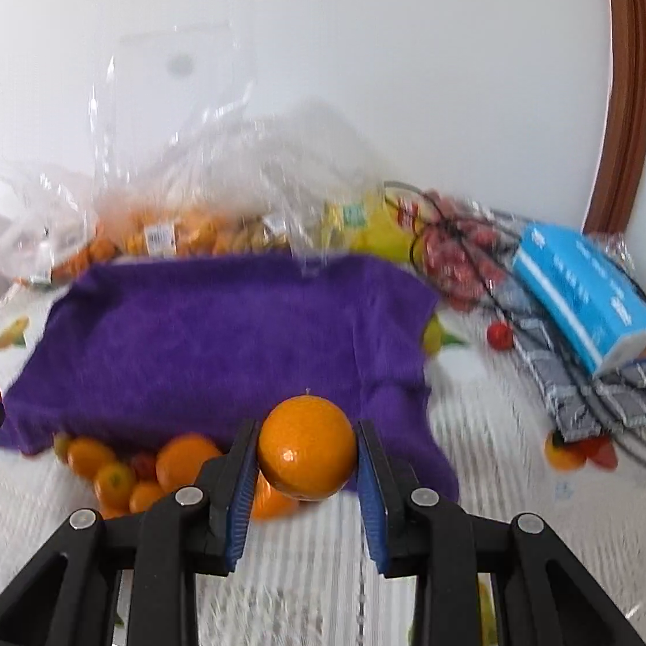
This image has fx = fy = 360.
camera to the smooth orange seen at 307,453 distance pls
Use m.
0.100 meters
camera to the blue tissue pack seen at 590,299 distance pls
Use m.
0.235 meters
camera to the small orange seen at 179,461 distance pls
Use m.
0.184 meters
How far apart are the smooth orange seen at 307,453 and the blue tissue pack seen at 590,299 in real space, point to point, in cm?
28.7 centimeters
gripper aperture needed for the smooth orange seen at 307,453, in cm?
3.0 centimeters
